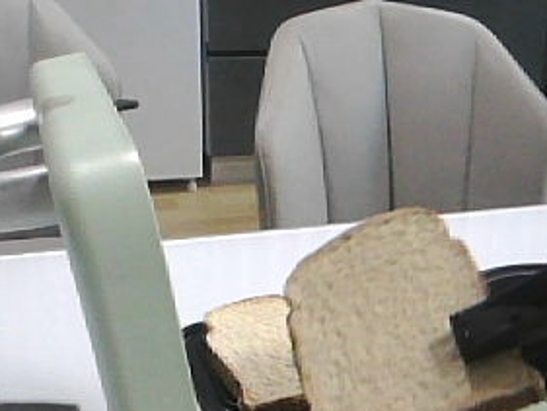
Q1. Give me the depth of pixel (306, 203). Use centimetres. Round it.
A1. 139 centimeters

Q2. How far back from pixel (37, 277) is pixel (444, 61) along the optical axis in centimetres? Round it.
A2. 61 centimeters

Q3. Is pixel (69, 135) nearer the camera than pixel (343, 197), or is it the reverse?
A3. pixel (69, 135)

